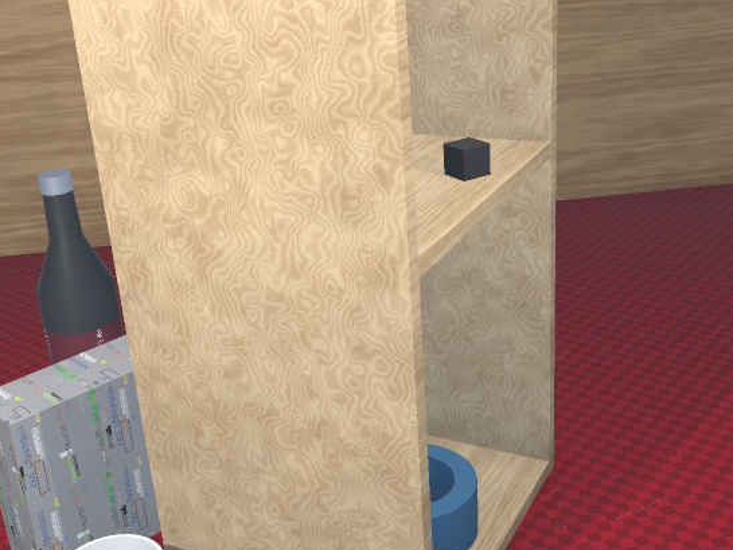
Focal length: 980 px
From the lens, the cube at (467, 159) is about 727 millimetres away.
The estimated depth of pixel (245, 472) from the camera is 721 millimetres.
Measured from the camera, pixel (128, 3) is 609 millimetres away.
Measured from the camera, the closer of pixel (125, 160) and pixel (22, 464) is pixel (125, 160).
The z-distance from the camera to pixel (202, 123) is 618 millimetres.
The distance between the lens and pixel (361, 96) is 559 millimetres.
The distance from the camera to pixel (382, 316) is 611 millimetres.
The direct distance between the cube at (467, 159) and pixel (245, 472) works out to 282 millimetres.
